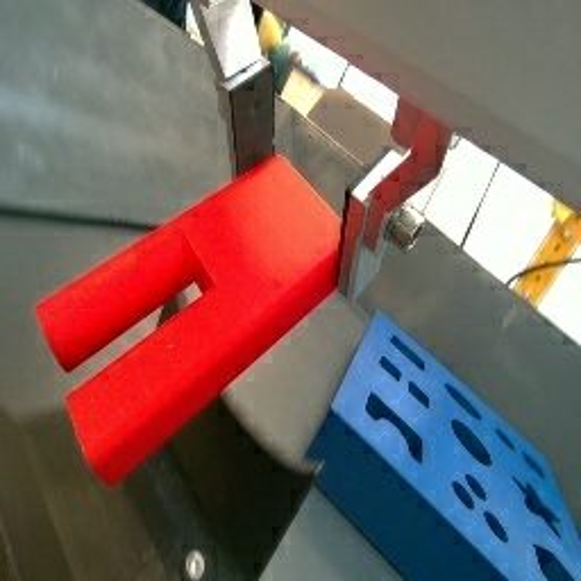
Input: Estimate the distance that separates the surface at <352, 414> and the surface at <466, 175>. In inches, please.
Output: 59.6
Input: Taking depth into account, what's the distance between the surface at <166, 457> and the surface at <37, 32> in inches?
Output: 12.4
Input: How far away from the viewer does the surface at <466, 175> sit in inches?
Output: 59.4
